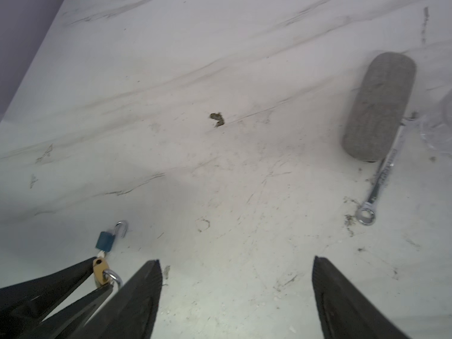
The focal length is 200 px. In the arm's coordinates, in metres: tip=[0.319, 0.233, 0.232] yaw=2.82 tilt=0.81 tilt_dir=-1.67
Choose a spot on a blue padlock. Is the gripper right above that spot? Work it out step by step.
Blue padlock: at (105, 241)
Spot straight below the gripper: (264, 239)
Gap right in the picture ≈ -0.260 m
Gap up in the picture ≈ -0.005 m
Picture right, in the arm's axes = (cos(yaw), sin(yaw)) = (cos(2.82), sin(2.82)) = (-0.949, 0.316)
Picture up, in the arm's axes = (-sin(yaw), cos(yaw)) = (-0.316, -0.949)
Move = gap right × picture right + gap up × picture up = -0.260 × (-0.949, 0.316) + (-0.005) × (-0.316, -0.949) = (0.248, -0.077) m
Target = tip + move = (0.319, 0.233) + (0.248, -0.077) = (0.567, 0.156) m
Distance to move = √(0.248² + (-0.077)²) = 0.260 m
Lined up (within 0.02 m)? 0.260 ≥ 0.02, so no
